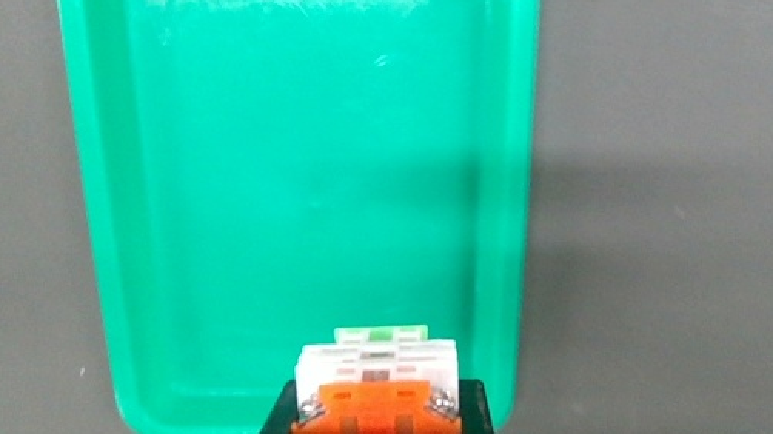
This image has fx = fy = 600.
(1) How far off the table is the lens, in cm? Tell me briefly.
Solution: The camera is 37.9 cm above the table.
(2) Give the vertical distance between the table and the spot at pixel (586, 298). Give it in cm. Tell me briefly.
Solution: The spot at pixel (586, 298) is 0.0 cm above the table.
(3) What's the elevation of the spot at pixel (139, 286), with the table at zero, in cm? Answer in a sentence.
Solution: Relative to the table, the height of the spot at pixel (139, 286) is 1.5 cm.
